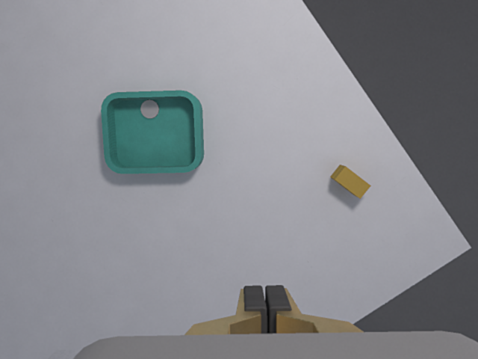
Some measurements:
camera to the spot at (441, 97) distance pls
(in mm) 1238 mm.
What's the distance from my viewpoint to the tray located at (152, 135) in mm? 421 mm.
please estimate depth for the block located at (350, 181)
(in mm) 396 mm.
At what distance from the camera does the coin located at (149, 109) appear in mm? 416 mm.
